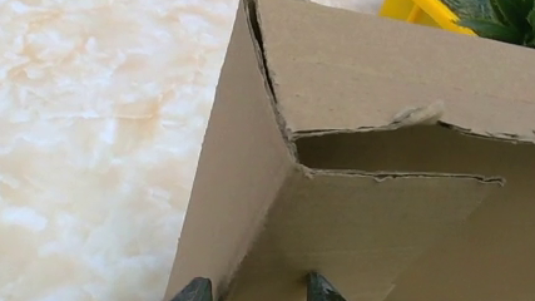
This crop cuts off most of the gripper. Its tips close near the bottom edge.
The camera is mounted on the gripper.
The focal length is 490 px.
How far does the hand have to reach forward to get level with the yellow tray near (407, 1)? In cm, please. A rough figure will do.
40

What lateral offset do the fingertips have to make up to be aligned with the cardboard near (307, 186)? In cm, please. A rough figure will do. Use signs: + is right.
+1

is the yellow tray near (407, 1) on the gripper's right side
Yes

